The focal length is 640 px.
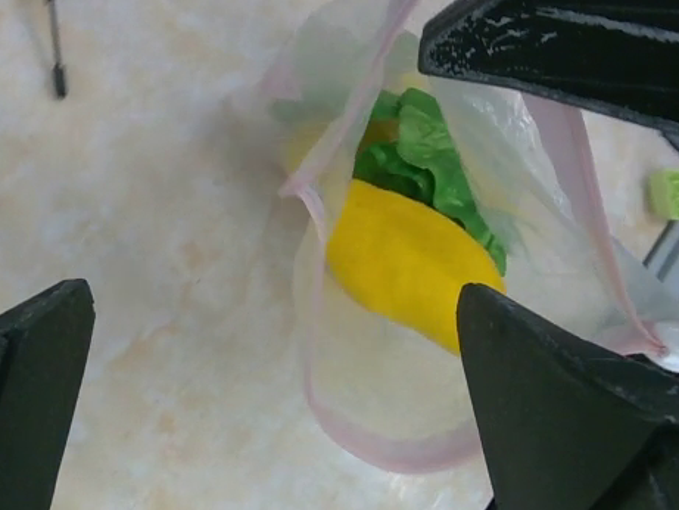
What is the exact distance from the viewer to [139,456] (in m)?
0.39

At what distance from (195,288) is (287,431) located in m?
0.12

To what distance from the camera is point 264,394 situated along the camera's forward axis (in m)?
0.43

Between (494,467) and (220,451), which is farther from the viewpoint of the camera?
(220,451)

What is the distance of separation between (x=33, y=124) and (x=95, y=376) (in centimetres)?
17.6

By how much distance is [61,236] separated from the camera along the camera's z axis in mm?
402

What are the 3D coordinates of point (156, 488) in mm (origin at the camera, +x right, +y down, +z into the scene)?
(-114, 145, 392)

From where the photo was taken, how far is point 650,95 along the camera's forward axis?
0.573ft

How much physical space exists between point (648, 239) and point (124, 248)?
46.5cm

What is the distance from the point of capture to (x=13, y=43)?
0.42 m

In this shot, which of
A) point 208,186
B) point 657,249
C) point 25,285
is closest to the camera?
point 25,285

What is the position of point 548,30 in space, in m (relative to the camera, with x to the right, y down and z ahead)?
(0.055, -0.060, 0.173)

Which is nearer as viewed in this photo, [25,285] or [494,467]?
[494,467]

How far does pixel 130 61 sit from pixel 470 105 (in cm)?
31.2

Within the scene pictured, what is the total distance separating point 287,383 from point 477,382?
1.037ft

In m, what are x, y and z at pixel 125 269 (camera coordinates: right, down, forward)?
(-0.143, 0.010, 0.415)

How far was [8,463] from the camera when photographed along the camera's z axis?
3.98 inches

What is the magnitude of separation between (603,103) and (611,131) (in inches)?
19.27

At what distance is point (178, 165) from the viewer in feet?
1.47

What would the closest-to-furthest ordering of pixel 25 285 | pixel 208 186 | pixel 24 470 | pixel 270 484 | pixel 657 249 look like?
pixel 24 470
pixel 25 285
pixel 270 484
pixel 208 186
pixel 657 249

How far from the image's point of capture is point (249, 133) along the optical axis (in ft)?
1.56

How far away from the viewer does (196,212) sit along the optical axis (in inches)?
17.48

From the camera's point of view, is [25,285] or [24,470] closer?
[24,470]
